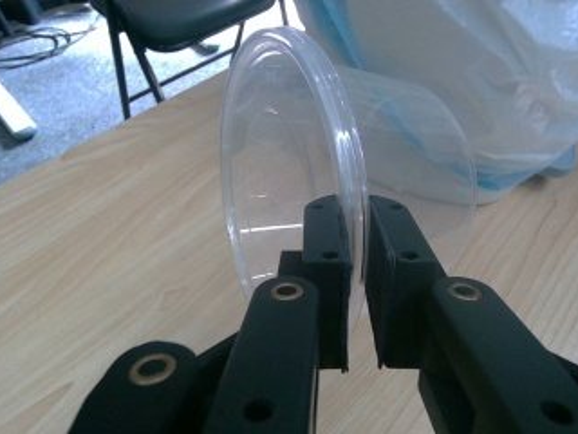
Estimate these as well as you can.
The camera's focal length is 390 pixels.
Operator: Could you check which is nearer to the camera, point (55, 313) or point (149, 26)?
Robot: Point (55, 313)
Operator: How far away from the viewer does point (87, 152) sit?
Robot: 14.2 inches
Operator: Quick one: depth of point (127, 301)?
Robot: 10.6 inches
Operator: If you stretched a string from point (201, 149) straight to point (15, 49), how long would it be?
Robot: 67.6 inches
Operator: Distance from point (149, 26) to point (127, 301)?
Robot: 29.3 inches
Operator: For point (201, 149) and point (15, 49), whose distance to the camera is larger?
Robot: Point (15, 49)
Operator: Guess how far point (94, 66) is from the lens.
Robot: 60.1 inches
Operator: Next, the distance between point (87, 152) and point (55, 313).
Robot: 6.2 inches
